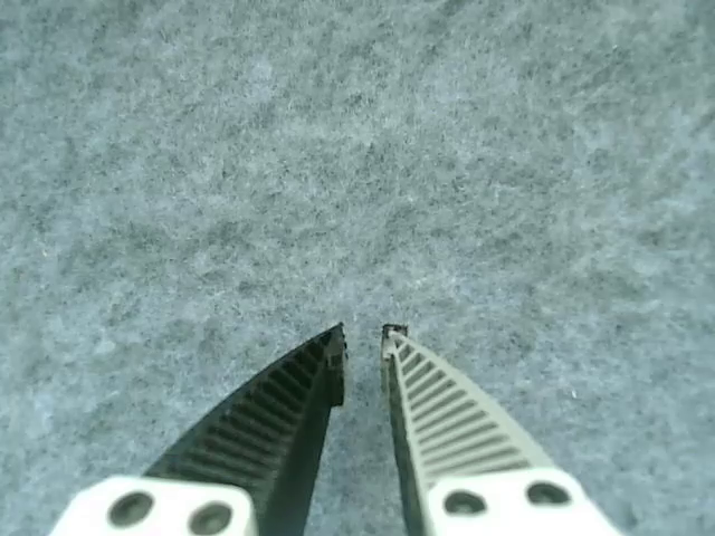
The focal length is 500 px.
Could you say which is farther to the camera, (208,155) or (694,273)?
(208,155)

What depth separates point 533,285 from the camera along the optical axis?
128 millimetres

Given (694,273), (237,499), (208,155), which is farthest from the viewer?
(208,155)

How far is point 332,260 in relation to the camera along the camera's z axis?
0.138 m

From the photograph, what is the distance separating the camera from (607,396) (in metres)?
0.124

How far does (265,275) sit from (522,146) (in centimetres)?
7.7

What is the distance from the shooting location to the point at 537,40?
5.20 inches

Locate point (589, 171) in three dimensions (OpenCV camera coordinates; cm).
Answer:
(5.9, -2.4, 12.8)

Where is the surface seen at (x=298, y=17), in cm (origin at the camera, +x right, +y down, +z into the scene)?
(-1.7, -7.2, 14.4)

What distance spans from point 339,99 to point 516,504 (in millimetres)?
109

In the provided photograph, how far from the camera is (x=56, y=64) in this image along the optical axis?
0.158 m

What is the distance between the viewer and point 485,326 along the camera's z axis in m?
0.130

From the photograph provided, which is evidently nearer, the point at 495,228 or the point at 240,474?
the point at 240,474

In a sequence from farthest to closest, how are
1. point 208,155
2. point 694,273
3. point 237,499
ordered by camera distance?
point 208,155 > point 694,273 > point 237,499

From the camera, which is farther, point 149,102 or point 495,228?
point 149,102

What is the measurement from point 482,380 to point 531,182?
0.172 feet

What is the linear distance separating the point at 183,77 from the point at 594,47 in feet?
0.374

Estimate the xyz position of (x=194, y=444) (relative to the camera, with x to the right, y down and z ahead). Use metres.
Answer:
(-0.028, 0.031, 0.088)

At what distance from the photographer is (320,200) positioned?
14.0 cm

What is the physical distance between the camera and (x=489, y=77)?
13.4cm

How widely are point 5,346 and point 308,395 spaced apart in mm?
110

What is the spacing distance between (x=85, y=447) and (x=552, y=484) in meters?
0.131

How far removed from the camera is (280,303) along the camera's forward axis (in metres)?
0.140
